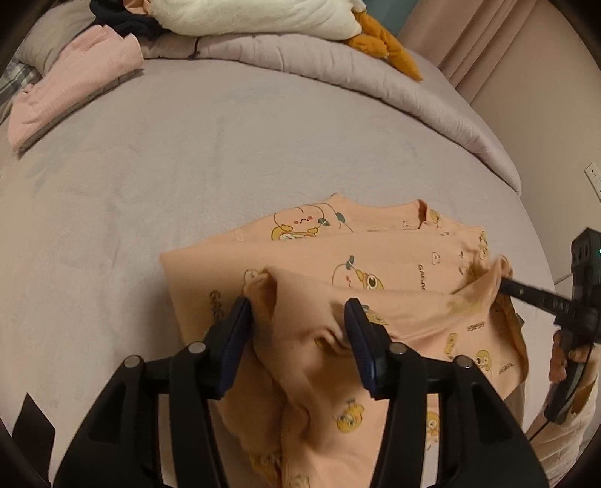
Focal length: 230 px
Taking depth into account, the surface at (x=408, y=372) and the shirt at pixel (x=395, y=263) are thirteen centimetres apart.
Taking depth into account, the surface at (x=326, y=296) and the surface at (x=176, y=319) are nine centimetres apart.
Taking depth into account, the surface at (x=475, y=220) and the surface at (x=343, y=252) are thirty centimetres apart.
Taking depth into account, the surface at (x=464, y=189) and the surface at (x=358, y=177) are twenty-seven centimetres apart.
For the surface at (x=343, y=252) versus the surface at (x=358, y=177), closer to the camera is the surface at (x=343, y=252).
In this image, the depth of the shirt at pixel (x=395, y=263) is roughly eighteen centimetres.
